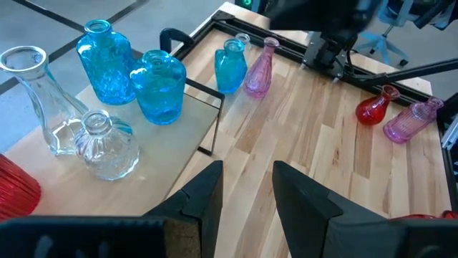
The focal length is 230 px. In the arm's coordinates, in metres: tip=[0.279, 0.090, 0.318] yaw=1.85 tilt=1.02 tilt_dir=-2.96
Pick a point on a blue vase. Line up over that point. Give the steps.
Blue vase: at (104, 49)
Where the gripper would land: below the picture
Gap right in the picture ~ -0.154 m
Gap up in the picture ~ 0.200 m
Picture right, in the arm's axes = (cos(yaw), sin(yaw)) = (cos(1.85), sin(1.85)) = (-0.276, 0.961)
Picture up, in the arm's axes = (-sin(yaw), cos(yaw)) = (-0.961, -0.276)
Move = gap right * picture right + gap up * picture up = -0.154 * (-0.276, 0.961) + 0.200 * (-0.961, -0.276) = (-0.150, -0.203) m
Goal = tip + move = (0.279, 0.090) + (-0.150, -0.203) = (0.129, -0.113) m
Length of the move = sqrt((-0.150)**2 + (-0.203)**2) = 0.252 m
Lined up before the move (within 0.02 m)? 0.252 >= 0.02, so no
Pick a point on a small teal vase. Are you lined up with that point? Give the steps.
Small teal vase: at (231, 67)
Where the gripper would land: below the picture
Gap right in the picture ~ 0.024 m
Gap up in the picture ~ 0.382 m
Picture right, in the arm's axes = (cos(yaw), sin(yaw)) = (cos(1.85), sin(1.85)) = (-0.276, 0.961)
Picture up, in the arm's axes = (-sin(yaw), cos(yaw)) = (-0.961, -0.276)
Move = gap right * picture right + gap up * picture up = 0.024 * (-0.276, 0.961) + 0.382 * (-0.961, -0.276) = (-0.374, -0.082) m
Goal = tip + move = (0.279, 0.090) + (-0.374, -0.082) = (-0.095, 0.008) m
Length of the move = sqrt((-0.374)**2 + (-0.082)**2) = 0.383 m
Lined up (within 0.02 m)? 0.383 >= 0.02, so no
